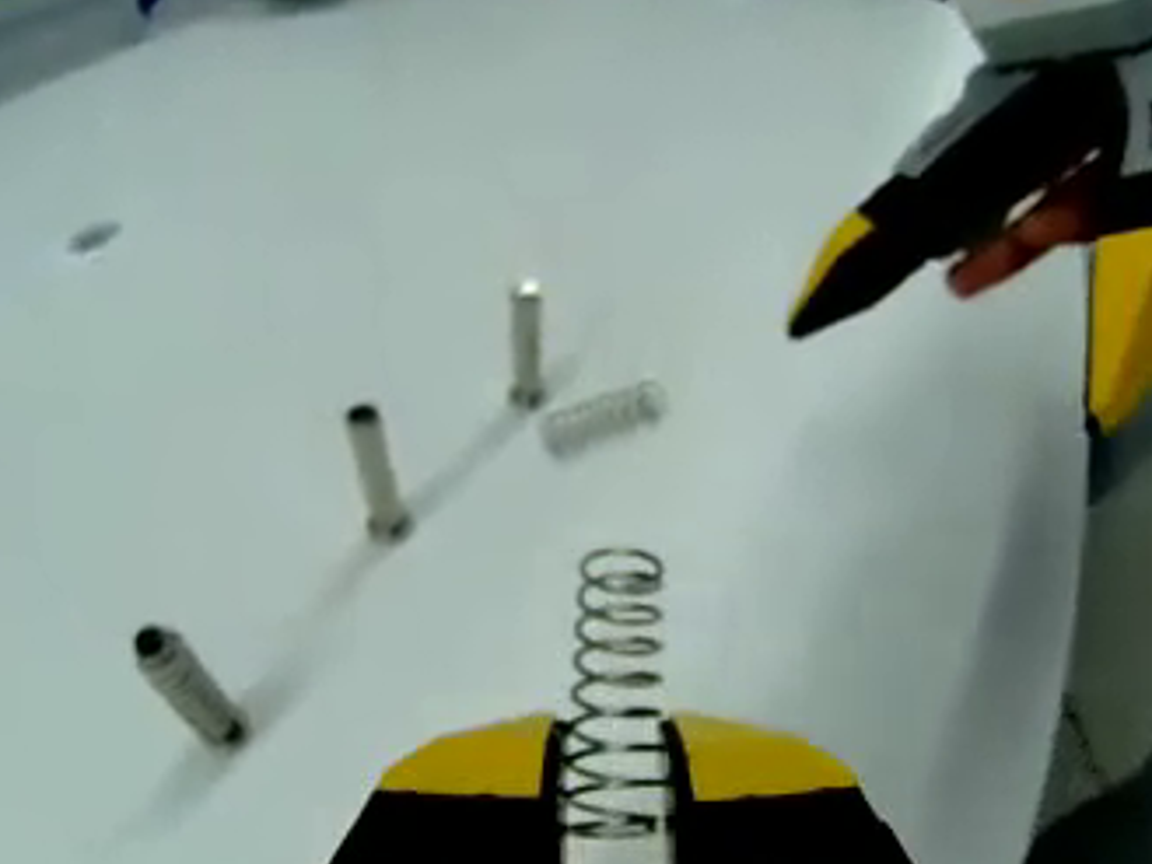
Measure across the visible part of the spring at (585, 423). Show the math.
Real size ≈ 5.6 cm
Endpoints: (543, 439), (664, 394)
Apparent size = √((664 − 543)² + (439 − 394)²) = 129 px
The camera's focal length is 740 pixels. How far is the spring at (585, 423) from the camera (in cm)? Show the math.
Depth = focal length × real size / apparent size = 740 × 5.6 / 129 = 32.1 cm
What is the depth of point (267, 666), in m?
0.214
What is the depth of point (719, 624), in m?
0.238
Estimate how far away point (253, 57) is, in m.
0.745
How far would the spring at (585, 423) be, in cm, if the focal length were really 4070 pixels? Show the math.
Depth = focal length × real size / apparent size = 4070 × 5.6 / 129 = 176.7 cm
